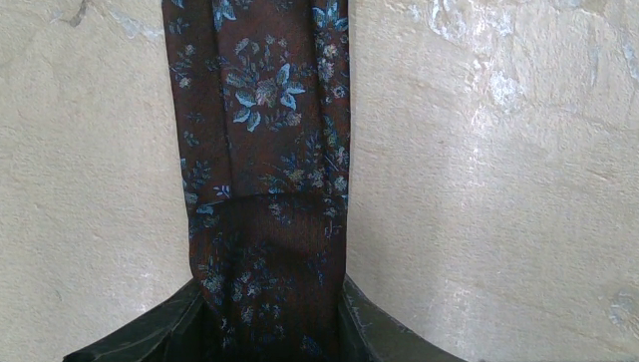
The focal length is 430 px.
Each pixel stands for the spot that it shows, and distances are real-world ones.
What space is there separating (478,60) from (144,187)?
127 mm

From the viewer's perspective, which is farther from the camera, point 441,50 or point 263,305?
point 441,50

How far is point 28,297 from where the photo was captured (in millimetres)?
155

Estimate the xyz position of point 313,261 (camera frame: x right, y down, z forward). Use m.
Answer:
(-0.002, 0.023, 0.124)

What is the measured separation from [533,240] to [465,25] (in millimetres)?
80

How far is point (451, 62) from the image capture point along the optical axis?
15.4 cm

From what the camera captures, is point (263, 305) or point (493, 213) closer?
point (263, 305)

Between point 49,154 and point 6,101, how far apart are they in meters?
0.03

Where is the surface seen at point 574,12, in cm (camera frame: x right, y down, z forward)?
(8.7, -5.8, 15.4)

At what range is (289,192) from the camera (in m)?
0.15

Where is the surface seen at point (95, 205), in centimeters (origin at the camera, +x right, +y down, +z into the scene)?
(-8.3, 0.9, 15.5)

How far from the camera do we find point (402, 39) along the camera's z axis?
0.15m

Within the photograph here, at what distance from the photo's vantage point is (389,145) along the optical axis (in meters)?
0.15

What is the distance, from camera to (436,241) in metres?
0.16

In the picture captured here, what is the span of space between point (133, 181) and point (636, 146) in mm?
180

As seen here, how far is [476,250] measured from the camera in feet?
0.51

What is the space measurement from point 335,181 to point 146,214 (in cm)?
7.1

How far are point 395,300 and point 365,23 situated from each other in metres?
0.10

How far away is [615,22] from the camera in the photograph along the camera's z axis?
154 mm

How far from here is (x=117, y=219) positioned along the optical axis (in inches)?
6.10

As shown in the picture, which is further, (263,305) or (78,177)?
(78,177)
